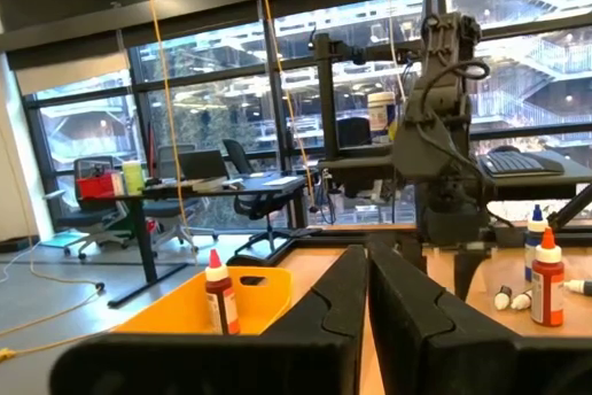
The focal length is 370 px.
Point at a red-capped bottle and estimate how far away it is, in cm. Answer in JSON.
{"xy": [219, 289], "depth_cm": 48.0}
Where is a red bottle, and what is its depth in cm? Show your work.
Position in the image: (548, 266)
Opposite edges: (547, 325), (549, 227)
Apparent size = √((549 − 547)² + (325 − 227)²) = 98 px
Real size ≈ 11.9 cm
Depth = focal length × real size / apparent size = 370 × 11.9 / 98 = 44.9 cm
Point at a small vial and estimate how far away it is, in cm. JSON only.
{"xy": [503, 299], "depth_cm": 50.0}
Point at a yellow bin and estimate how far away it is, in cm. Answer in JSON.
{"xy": [176, 316], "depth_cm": 46.1}
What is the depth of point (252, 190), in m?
2.082
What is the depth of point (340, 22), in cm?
316.9
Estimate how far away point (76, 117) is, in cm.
395.4
